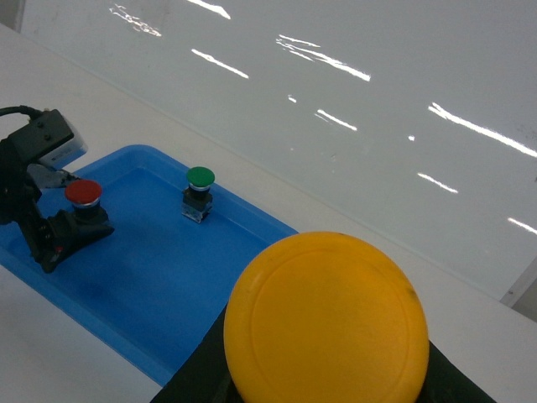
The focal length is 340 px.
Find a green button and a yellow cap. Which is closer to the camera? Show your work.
Green button: at (200, 176), depth ≈ 43.9 cm
Yellow cap: at (325, 325), depth ≈ 6.5 cm
Depths: 6.5 < 43.9
Closer to the camera: yellow cap
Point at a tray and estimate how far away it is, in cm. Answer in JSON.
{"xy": [148, 289], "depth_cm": 38.8}
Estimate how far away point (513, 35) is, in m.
0.461
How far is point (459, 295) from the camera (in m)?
0.519
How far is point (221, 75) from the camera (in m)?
0.625
